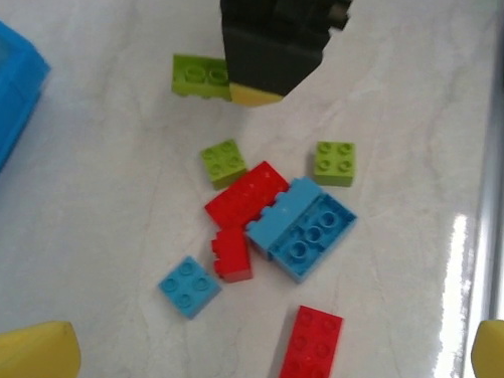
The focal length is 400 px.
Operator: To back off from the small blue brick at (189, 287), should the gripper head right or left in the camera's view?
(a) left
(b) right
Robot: b
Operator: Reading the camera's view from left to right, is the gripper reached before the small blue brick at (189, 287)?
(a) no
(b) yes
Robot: a
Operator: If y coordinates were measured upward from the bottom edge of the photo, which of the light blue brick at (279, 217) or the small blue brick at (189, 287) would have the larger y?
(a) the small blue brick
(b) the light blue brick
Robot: b
